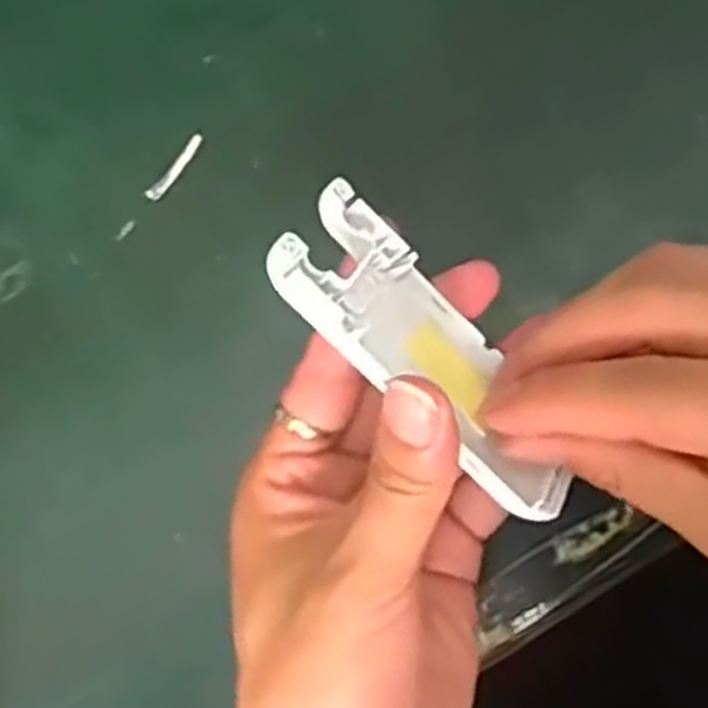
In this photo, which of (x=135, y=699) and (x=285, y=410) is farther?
(x=135, y=699)

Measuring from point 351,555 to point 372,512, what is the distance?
12mm

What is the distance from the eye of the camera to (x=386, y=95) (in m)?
0.398

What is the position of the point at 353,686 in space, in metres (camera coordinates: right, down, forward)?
(0.001, 0.083, 0.257)

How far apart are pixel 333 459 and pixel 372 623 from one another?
0.159 feet

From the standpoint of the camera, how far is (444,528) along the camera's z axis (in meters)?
0.302

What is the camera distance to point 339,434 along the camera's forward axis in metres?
0.284

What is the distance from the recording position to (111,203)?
40.6 centimetres

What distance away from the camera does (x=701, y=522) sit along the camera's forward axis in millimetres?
244

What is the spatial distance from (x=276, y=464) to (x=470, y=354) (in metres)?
0.063

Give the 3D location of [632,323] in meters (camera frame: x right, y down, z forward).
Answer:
(0.069, -0.008, 0.233)

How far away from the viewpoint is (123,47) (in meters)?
0.412

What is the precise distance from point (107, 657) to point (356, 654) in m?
0.166

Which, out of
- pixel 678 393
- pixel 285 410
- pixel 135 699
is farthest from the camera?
pixel 135 699

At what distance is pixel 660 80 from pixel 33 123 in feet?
0.882

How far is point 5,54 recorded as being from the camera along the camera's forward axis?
422 millimetres

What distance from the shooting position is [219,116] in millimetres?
403

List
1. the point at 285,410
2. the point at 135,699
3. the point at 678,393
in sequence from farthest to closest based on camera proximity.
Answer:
the point at 135,699
the point at 285,410
the point at 678,393

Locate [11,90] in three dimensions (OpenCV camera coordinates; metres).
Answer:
(-0.148, -0.116, 0.421)

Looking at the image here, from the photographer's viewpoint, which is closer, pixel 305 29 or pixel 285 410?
pixel 285 410

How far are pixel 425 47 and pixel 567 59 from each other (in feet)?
0.202

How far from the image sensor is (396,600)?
10.08 inches
